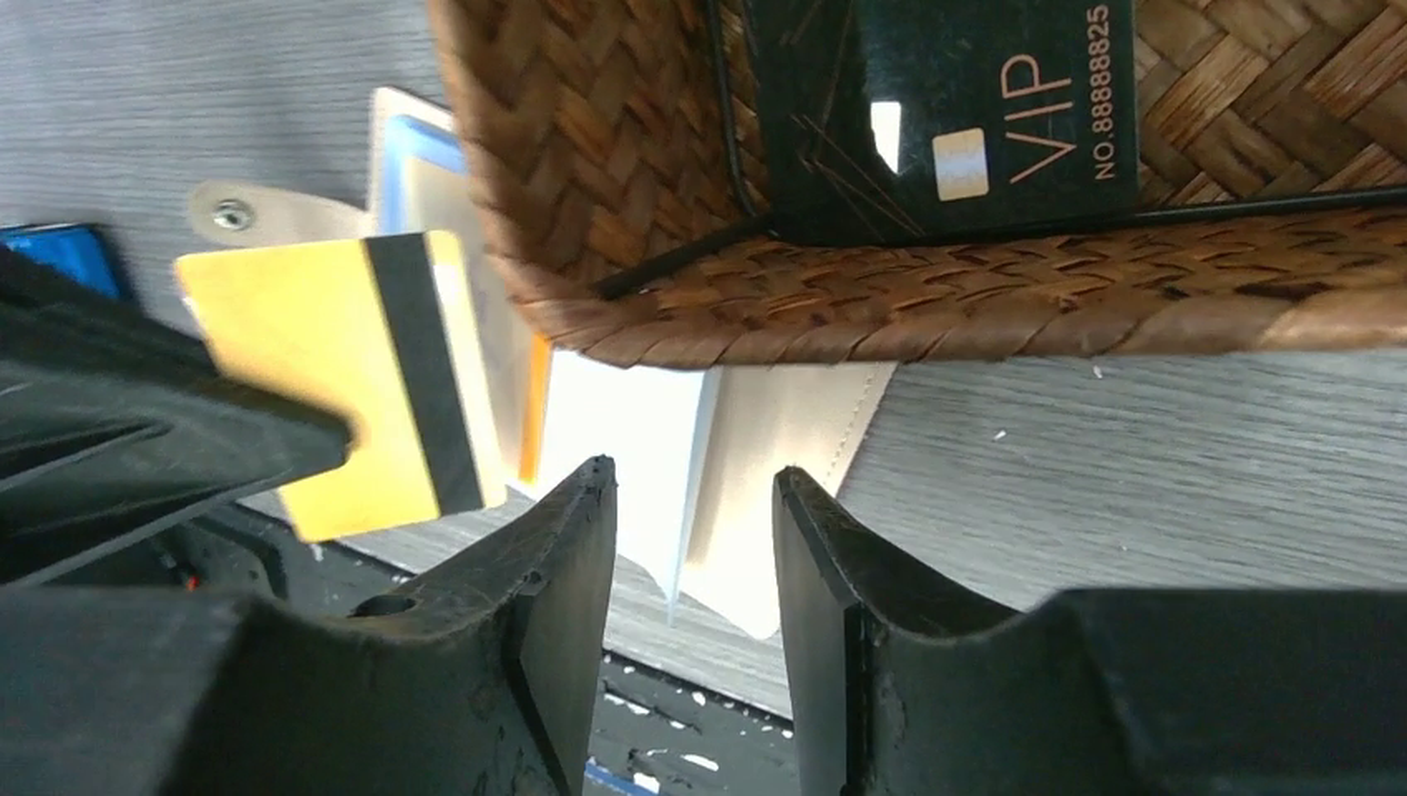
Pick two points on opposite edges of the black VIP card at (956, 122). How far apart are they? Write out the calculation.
Actual size: about 6.5 cm
Edges: (762, 122), (1135, 122)
Size in the image = 1135 - 762 = 373 px
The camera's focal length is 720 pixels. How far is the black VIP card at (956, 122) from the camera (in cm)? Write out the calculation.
Depth = focal length * actual size / size in the image = 720 * 6.5 / 373 = 12.5 cm
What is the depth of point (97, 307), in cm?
14.7
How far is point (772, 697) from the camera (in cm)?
21.9
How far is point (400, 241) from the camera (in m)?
0.15
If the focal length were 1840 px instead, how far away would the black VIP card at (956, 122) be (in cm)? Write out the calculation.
Depth = focal length * actual size / size in the image = 1840 * 6.5 / 373 = 32.1 cm
